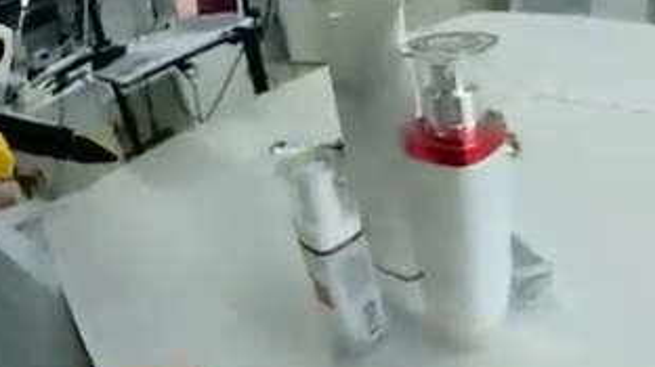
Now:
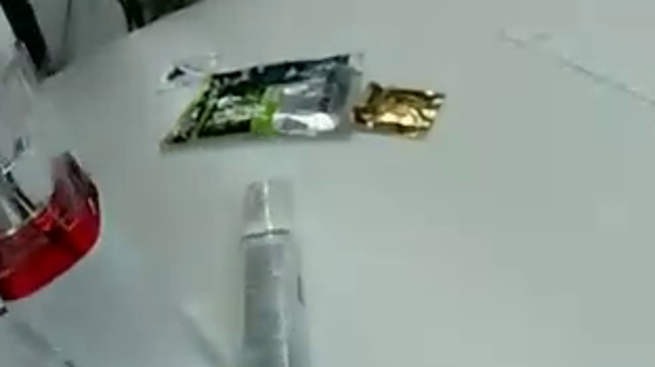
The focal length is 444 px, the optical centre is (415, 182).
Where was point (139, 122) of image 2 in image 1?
[265, 185]
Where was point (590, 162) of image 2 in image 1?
[628, 152]
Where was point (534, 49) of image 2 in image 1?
[555, 98]
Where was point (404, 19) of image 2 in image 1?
hidden
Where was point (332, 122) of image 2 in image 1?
hidden
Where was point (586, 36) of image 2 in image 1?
[585, 84]
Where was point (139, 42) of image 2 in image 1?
[207, 135]
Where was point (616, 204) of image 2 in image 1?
[654, 169]
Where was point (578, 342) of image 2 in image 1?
out of view
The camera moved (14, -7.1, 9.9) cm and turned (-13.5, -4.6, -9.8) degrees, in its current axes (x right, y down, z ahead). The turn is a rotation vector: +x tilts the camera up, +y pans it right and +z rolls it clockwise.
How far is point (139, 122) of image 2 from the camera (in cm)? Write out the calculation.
Match in image 1: (265, 185)
Lens distortion: too large to triangulate
Depth ≈ 34.6 cm
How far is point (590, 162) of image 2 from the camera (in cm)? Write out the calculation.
Match in image 1: (628, 152)
Lens distortion: too large to triangulate
Depth ≈ 28.4 cm
